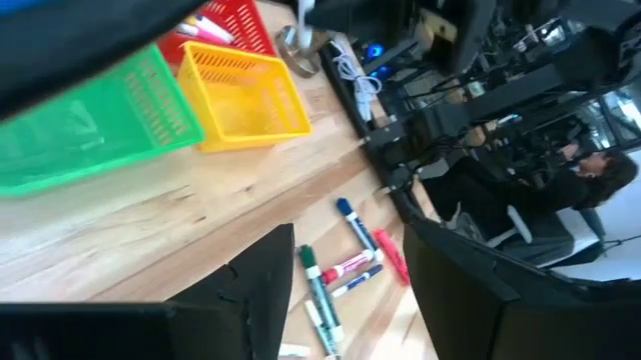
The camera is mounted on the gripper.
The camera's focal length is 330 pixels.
Question: Gripper needs to face the green marker near (324, 304). What's the shift across and up/down? Reply in plain English.
Answer: Needs 0.4 inches left and 8.5 inches down to point at the green marker near (324, 304).

Question: Given the gripper's current pointing direction, how far ahead of the fingertips is the green marker near (324, 304)? Reply in plain English.
Answer: Around 8.8 inches to go.

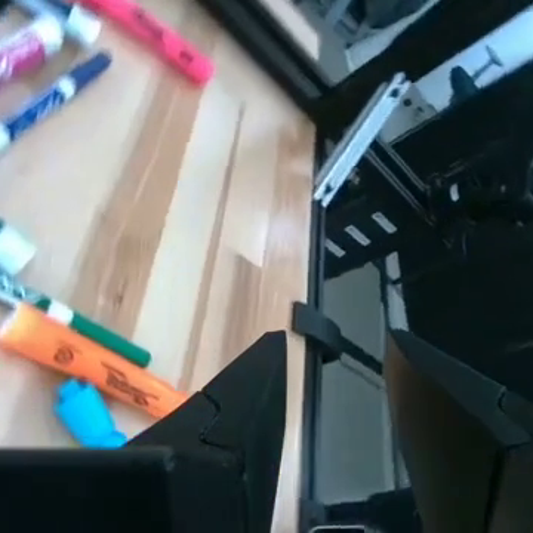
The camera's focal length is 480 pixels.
Question: Given the gripper's current pointing direction, how far ahead of the fingertips is the orange marker? Reply in plain English.
Answer: Around 3.4 inches to go.

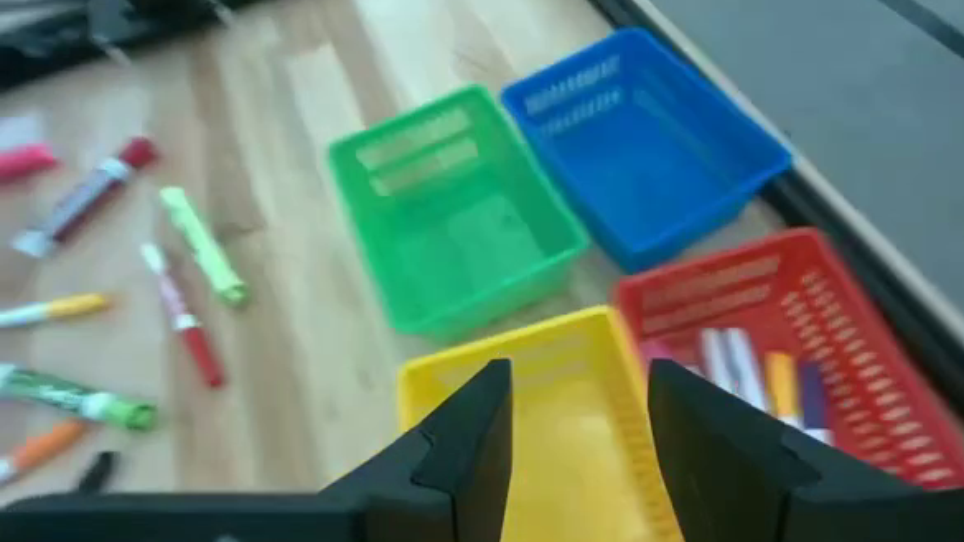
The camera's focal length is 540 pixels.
Question: Given the gripper's current pointing direction, how far ahead of the fingertips is the yellow cap near (86, 303)? Reply in plain English.
Answer: Around 9.4 inches to go.

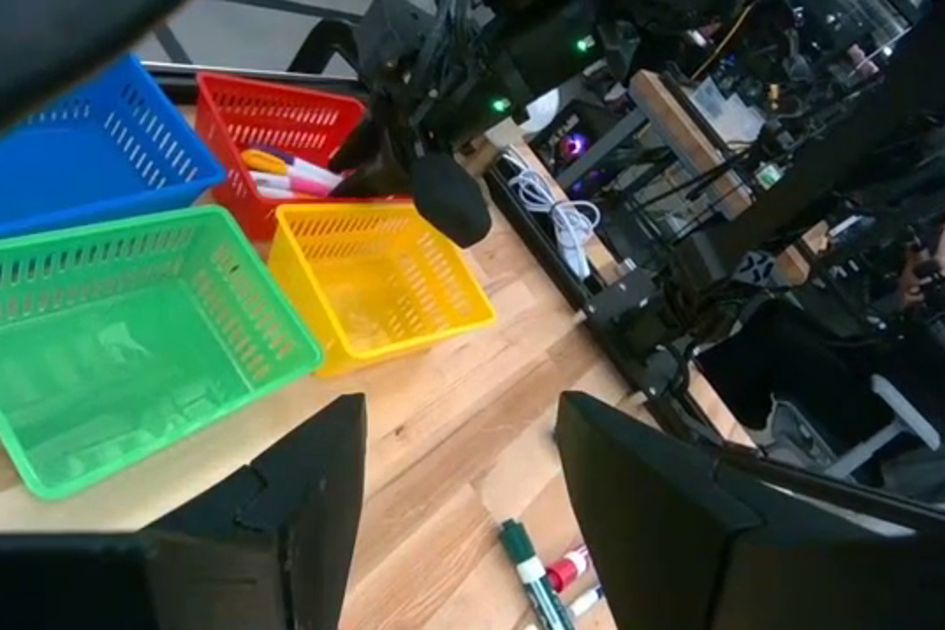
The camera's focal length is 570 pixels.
Question: Given the gripper's current pointing direction, how far ahead of the fingertips is the green marker? Reply in plain English.
Answer: Around 7.6 inches to go.

